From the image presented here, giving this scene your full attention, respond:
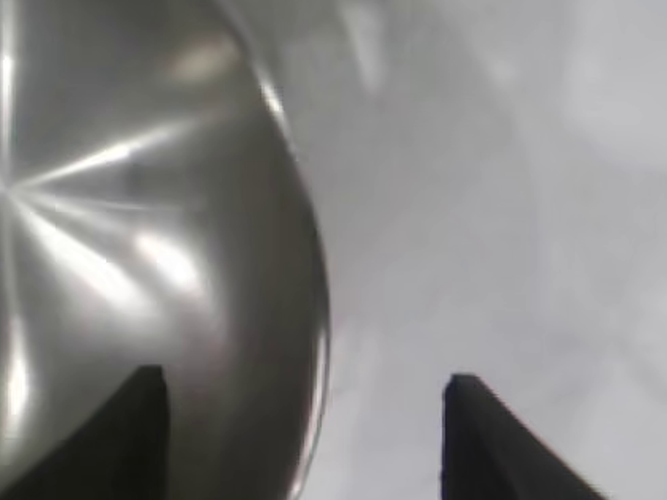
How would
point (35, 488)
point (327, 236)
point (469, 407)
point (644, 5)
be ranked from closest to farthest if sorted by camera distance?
point (35, 488)
point (469, 407)
point (644, 5)
point (327, 236)

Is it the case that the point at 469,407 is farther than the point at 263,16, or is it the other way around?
the point at 263,16

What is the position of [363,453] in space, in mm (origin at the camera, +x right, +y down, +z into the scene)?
(11, 77, 313)

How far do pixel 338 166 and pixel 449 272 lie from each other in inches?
2.13

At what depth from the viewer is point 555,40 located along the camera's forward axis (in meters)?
0.259

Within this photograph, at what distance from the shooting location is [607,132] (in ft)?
0.873

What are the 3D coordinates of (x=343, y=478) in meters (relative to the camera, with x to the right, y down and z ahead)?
(0.004, 0.088, 0.317)

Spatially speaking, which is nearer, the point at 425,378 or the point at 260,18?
the point at 260,18

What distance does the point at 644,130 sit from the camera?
265 mm

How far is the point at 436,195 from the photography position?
279 mm

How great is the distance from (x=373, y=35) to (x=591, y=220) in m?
0.096

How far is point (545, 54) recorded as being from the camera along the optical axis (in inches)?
10.26

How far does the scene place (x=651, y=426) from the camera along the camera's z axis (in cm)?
29.6

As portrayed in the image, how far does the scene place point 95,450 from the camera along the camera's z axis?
0.094 metres

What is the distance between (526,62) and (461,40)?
22 millimetres

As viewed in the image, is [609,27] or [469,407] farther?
[609,27]

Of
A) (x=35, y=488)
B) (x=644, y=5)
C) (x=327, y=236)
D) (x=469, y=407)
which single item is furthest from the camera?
(x=327, y=236)

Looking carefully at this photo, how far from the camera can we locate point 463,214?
280 millimetres

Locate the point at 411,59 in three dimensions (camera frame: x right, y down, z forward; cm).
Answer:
(2.6, -6.3, 26.6)

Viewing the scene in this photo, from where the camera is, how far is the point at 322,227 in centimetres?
28.7

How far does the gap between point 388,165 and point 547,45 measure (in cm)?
6.4

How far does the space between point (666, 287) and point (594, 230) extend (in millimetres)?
31

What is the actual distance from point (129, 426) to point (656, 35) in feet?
0.718
